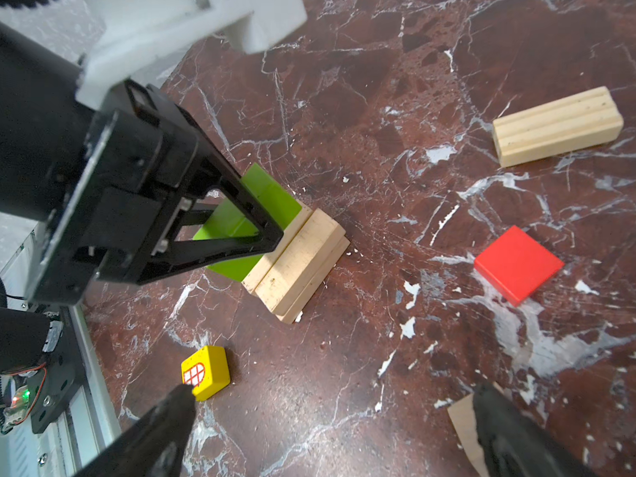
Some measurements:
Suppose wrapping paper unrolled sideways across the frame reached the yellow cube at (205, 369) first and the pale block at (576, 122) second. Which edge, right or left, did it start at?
Left.
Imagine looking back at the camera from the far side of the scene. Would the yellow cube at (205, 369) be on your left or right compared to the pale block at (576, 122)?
Right.
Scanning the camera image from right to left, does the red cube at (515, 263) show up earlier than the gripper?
Yes.
